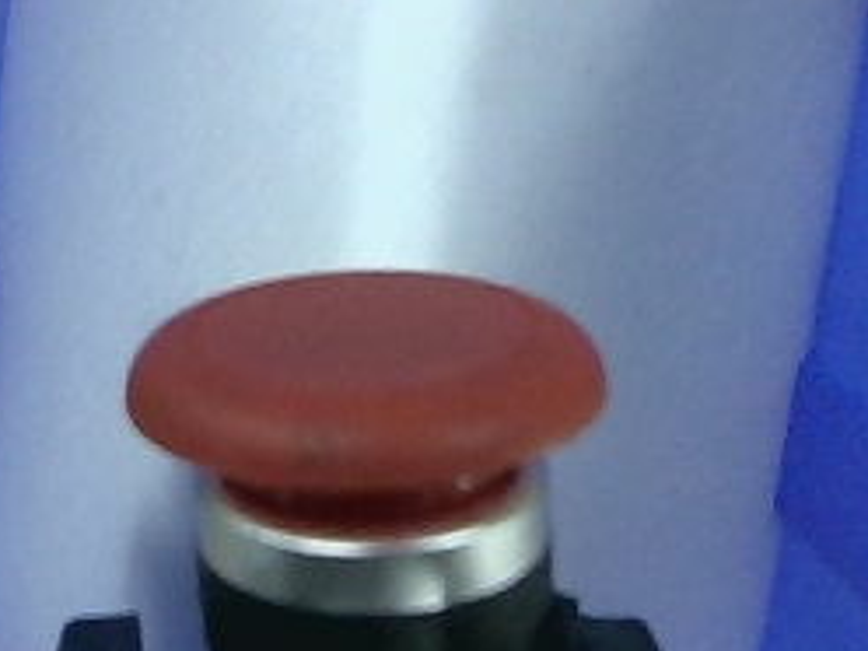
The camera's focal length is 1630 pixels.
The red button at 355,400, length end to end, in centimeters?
Around 4.0 cm, longest side.

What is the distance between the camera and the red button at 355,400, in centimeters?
Estimated at 13.4 cm.

